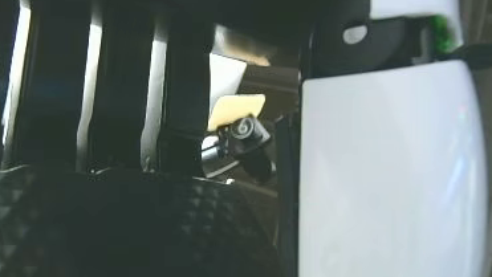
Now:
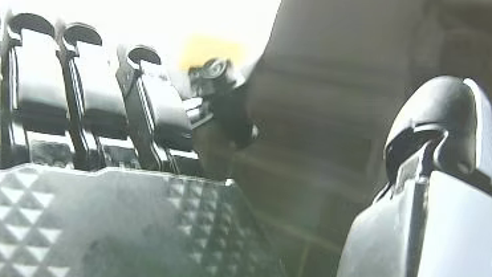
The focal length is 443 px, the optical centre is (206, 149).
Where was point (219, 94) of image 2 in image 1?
[247, 152]
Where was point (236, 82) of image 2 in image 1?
[263, 137]
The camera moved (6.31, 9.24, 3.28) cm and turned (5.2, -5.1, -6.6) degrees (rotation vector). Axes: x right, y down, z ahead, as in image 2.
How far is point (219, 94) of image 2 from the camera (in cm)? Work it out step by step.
In image 1: (247, 152)
Lens distortion: small
Corrected for the turn = (247, 152) rotated by (-5.2, 5.1, 6.6) degrees = (284, 200)
Disparity in y = 200 − 94 = 106 px
Pixels from centre = 200 − 149 = 51 px
Depth = (focal length × move down − pixels from centre × move ahead) ÷ disparity = (443 × 9.24 − 51 × 3.28) ÷ 106 = (4093.32 − 167.28) ÷ 106 = 3926.04 ÷ 106 = 37.0 cm
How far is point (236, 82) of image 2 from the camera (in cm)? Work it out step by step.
In image 1: (263, 137)
Lens distortion: small
Corrected for the turn = (263, 137) rotated by (-5.2, 5.1, 6.6) degrees = (302, 186)
Disparity in y = 186 − 82 = 104 px
Pixels from centre = 186 − 149 = 37 px
Depth = (focal length × move down − pixels from centre × move ahead) ÷ disparity = (443 × 9.24 − 37 × 3.28) ÷ 104 = (4093.32 − 121.36) ÷ 104 = 3971.96 ÷ 104 = 38.2 cm
